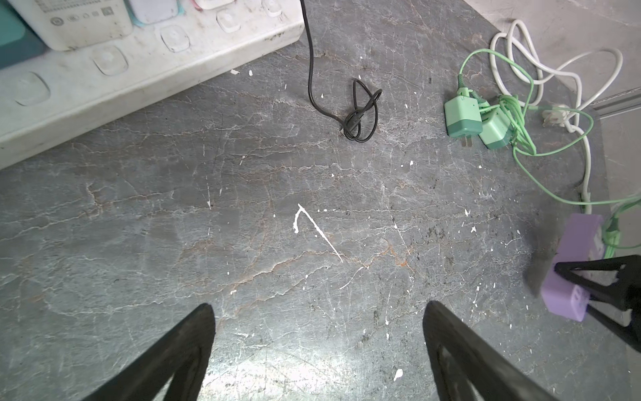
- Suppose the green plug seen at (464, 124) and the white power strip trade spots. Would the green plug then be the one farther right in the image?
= no
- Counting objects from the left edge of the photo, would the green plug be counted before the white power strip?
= no
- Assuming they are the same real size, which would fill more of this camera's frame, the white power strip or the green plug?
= the white power strip
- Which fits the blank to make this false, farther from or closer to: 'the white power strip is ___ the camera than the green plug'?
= farther from
